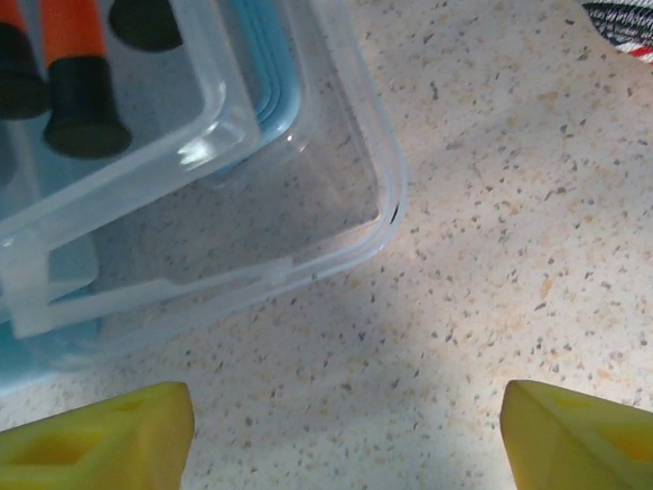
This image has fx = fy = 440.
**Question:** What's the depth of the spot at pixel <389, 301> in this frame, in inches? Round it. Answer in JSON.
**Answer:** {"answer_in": 7}

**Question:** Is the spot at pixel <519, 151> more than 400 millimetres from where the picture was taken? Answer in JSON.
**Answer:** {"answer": false}

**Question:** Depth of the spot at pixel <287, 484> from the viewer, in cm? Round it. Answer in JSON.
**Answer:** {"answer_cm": 19}

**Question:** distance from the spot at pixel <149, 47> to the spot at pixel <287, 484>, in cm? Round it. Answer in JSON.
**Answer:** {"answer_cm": 18}

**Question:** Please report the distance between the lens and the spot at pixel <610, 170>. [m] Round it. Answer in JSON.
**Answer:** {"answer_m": 0.16}

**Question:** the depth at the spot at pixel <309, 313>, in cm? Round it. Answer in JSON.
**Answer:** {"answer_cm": 20}

